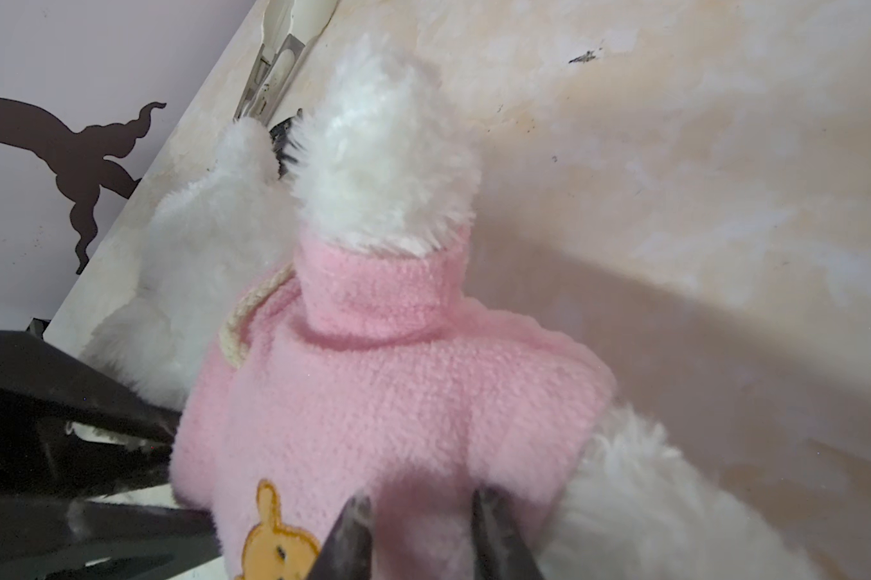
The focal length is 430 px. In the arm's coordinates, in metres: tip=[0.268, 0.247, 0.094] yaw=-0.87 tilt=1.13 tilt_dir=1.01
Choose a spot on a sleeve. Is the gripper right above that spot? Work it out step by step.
Sleeve: at (387, 296)
Going straight down, the gripper lands at: (413, 514)
Offset right in the picture ≈ 0.004 m
Offset up in the picture ≈ 0.041 m
Picture right, in the arm's axes = (cos(yaw), sin(yaw)) = (cos(-0.87), sin(-0.87)) = (0.645, -0.764)
Picture up, in the arm's axes = (-sin(yaw), cos(yaw)) = (0.764, 0.645)
Move = offset right × picture right + offset up × picture up = 0.004 × (0.645, -0.764) + 0.041 × (0.764, 0.645) = (0.034, 0.023) m
New position = tip + move = (0.268, 0.247) + (0.034, 0.023) = (0.302, 0.270) m
Length of the move = √(0.034² + 0.023²) = 0.041 m
Lined up (within 0.02 m)? 0.041 ≥ 0.02, so no
